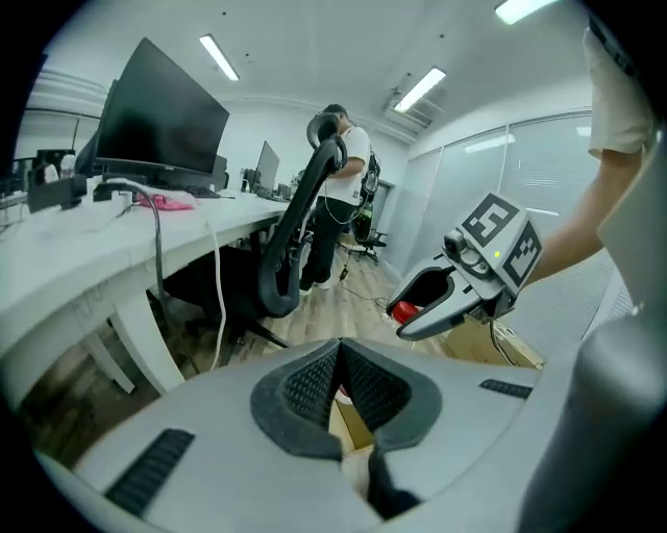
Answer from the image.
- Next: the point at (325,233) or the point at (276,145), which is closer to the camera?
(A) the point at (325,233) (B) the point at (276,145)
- A
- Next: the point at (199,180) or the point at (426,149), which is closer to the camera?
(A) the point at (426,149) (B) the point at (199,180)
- B
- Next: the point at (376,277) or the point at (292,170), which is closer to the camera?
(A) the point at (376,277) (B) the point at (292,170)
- A
